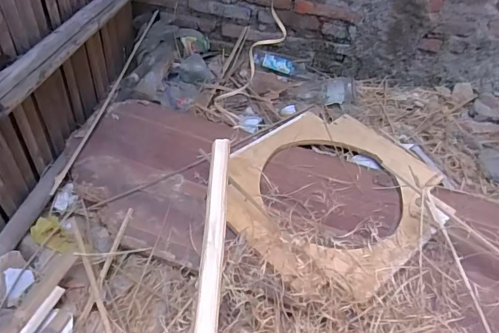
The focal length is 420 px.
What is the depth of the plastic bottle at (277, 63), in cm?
139.9
